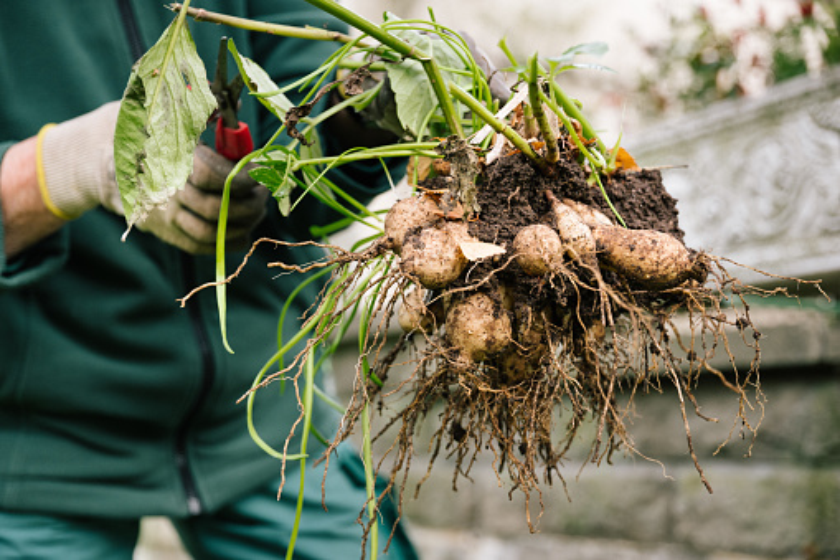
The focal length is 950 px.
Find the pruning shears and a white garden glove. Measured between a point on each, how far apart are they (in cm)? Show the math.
Pruning shears: pixel (226, 111), depth ≈ 72.3 cm
White garden glove: pixel (98, 185), depth ≈ 77.3 cm
Difference across the image ≈ 12.5 cm
Depth difference = 77.3 − 72.3 = 5.0 cm
Total distance = √(difference across the image² + depth difference²) = √(12.5² + 5.0²) = 13.5 cm
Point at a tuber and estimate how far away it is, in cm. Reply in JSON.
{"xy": [646, 256], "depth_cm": 61.8}
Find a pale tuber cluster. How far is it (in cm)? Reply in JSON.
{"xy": [533, 256], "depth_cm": 60.2}
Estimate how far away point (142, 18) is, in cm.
84.9
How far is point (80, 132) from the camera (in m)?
0.78
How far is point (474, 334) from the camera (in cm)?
61.5
